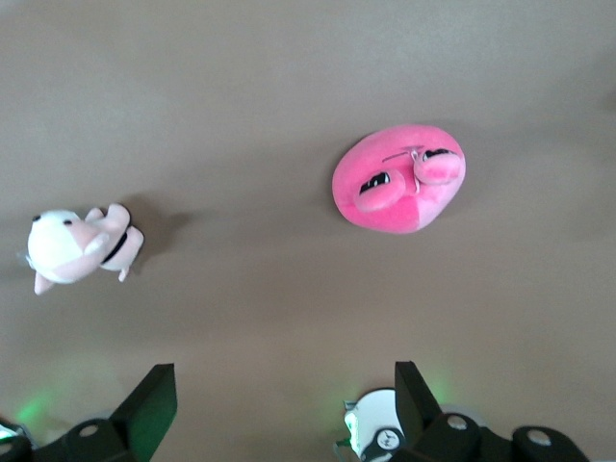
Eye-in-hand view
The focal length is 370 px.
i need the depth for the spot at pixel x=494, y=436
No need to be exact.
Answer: 4 inches
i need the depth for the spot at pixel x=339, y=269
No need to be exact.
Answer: 27 inches
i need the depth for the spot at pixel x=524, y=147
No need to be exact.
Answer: 22 inches
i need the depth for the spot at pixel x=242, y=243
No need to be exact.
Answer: 27 inches
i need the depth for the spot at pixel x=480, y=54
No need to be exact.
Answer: 21 inches
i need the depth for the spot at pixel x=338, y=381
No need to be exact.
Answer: 31 inches
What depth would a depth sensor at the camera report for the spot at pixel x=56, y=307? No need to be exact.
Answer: 32 inches
